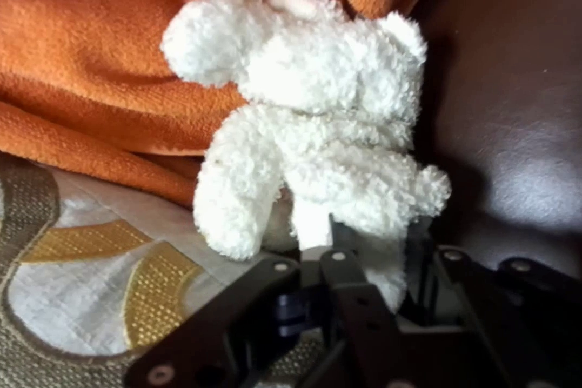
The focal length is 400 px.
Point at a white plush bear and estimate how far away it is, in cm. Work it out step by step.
Location: (322, 68)
Opposite edges: (200, 171), (411, 135)
Apparent span = sqrt((411 - 200)^2 + (171 - 135)^2) = 214 px
Physical span ≈ 10.1 cm
Distance = focal length * physical span / apparent span = 400 * 10.1 / 214 = 18.9 cm
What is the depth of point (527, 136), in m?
0.195
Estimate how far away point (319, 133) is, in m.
0.176
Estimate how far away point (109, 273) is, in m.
0.150
